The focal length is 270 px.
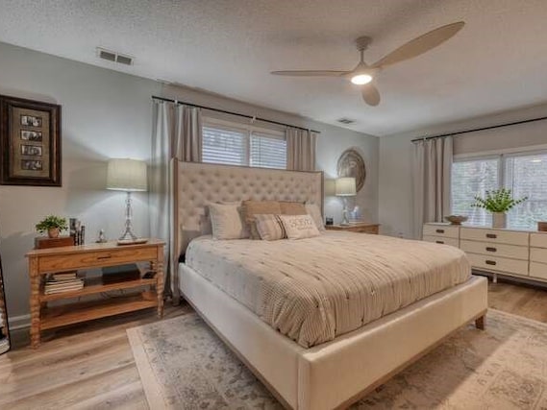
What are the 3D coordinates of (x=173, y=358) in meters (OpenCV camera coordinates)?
(-0.71, 1.10, 1.95)

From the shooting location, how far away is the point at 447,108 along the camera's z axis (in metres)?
3.87

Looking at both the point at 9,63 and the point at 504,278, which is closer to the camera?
the point at 9,63

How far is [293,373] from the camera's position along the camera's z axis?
1.25 metres

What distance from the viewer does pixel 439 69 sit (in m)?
2.71

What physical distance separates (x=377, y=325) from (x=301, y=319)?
503 millimetres

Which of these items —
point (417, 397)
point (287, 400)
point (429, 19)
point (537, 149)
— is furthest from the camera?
point (537, 149)

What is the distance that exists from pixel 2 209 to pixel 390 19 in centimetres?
359

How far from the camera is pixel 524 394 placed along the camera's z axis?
157cm

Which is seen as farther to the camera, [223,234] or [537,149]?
[537,149]

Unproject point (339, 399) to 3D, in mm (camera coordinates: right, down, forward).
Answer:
(317, 928, 1277)

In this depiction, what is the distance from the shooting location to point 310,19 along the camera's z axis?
2010 millimetres

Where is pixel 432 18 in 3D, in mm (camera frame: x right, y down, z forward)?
(1173, -1376, 1970)

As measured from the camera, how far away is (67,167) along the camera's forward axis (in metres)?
2.70

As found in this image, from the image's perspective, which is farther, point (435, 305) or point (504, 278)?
point (504, 278)

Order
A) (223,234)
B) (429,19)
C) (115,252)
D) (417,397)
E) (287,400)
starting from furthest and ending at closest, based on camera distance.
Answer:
1. (223,234)
2. (115,252)
3. (429,19)
4. (417,397)
5. (287,400)

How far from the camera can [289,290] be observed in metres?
1.38

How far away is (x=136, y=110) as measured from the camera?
119 inches

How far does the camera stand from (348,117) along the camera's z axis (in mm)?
4390

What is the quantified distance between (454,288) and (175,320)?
244cm

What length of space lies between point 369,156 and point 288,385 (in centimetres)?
496

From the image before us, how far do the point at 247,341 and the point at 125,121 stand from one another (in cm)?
263

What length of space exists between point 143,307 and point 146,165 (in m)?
1.44
